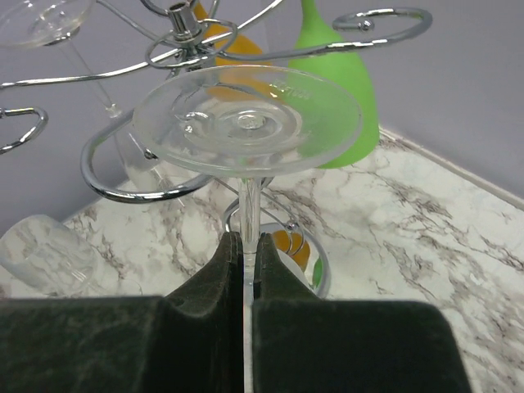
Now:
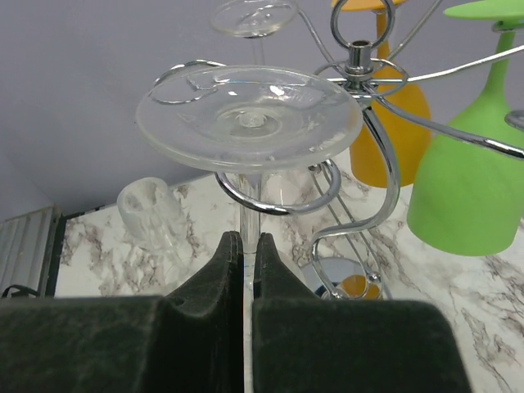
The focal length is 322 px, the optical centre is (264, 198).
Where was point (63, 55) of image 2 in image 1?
out of view
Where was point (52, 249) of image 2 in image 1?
out of view
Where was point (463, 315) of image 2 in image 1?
[385, 247]
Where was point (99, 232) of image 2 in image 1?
[6, 289]
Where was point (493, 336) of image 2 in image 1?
[413, 257]
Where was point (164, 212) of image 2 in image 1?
[59, 249]
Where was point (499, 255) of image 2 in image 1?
[401, 180]
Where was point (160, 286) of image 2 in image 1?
hidden
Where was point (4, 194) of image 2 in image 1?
out of view
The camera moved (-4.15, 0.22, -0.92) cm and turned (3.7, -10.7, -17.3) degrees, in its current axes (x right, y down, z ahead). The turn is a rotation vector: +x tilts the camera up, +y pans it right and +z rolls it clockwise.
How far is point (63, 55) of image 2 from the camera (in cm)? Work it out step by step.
Match in image 1: out of view, so can't triangulate
Estimated depth: about 47.5 cm
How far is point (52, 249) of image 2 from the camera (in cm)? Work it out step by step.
Match in image 1: out of view, so can't triangulate
Estimated depth: about 55.9 cm
